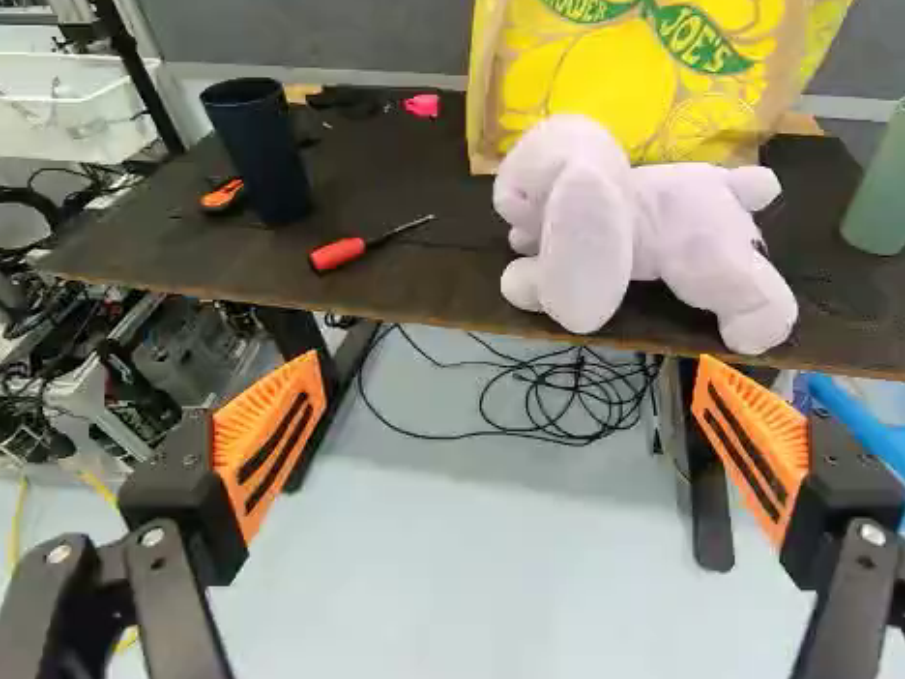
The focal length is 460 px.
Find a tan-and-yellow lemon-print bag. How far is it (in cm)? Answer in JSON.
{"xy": [681, 39], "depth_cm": 60.7}
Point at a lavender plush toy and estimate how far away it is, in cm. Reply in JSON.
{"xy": [596, 223], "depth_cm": 38.0}
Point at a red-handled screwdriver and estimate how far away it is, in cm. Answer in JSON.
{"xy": [343, 252], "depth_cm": 53.9}
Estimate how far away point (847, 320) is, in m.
0.473
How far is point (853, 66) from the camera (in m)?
0.807
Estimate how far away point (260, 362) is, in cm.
110.9
